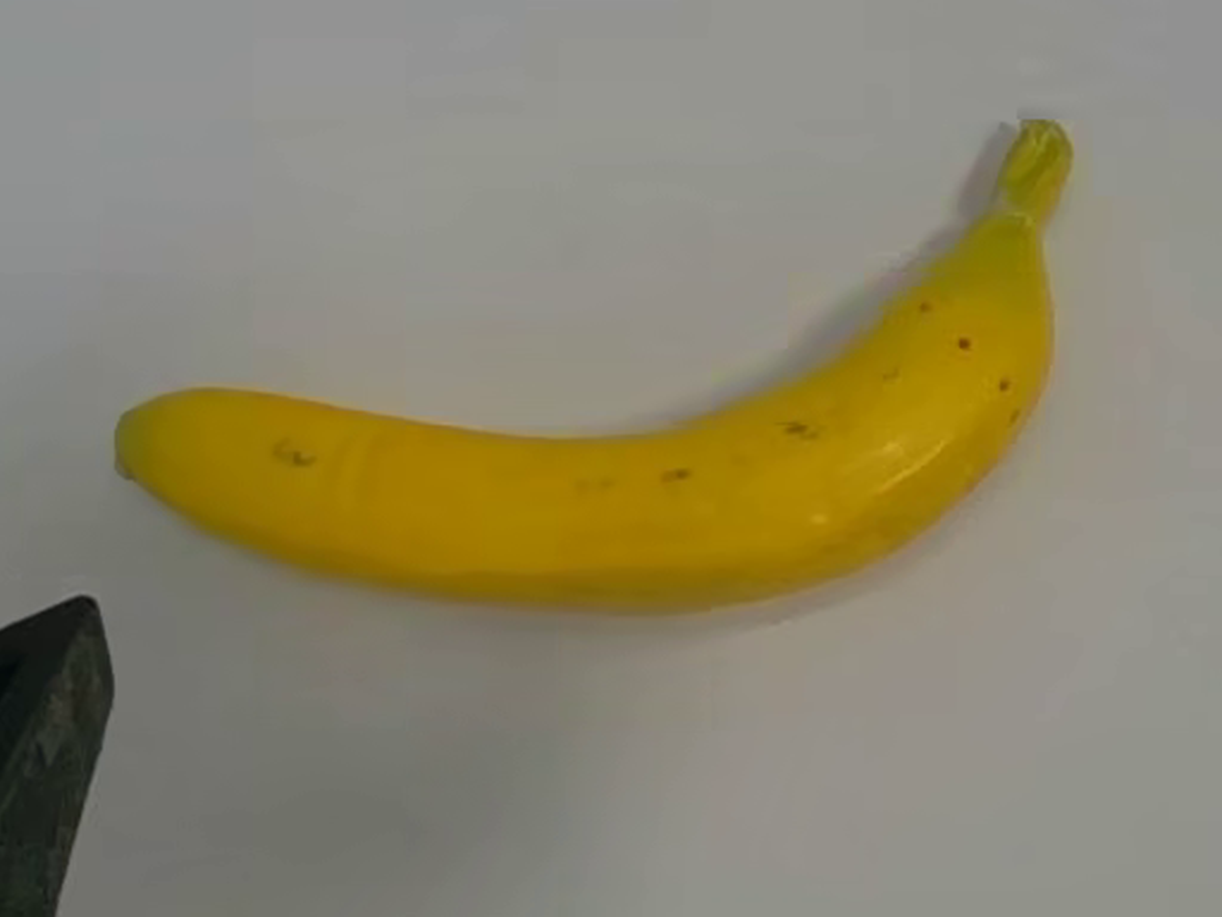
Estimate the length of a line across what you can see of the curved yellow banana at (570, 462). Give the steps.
Real size ≈ 15.1 cm
Edges: (277, 556), (1048, 311)
Size in the image = √((1048 - 277)² + (556 - 311)²) = 809 px
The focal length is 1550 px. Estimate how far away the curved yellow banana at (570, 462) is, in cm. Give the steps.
Depth = focal length × real size / size in the image = 1550 × 15.1 / 809 = 28.9 cm
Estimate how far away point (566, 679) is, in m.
0.318
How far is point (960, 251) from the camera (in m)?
0.280
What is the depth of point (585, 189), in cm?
32.3
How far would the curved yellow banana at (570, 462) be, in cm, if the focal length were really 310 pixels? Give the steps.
Depth = focal length × real size / size in the image = 310 × 15.1 / 809 = 5.8 cm
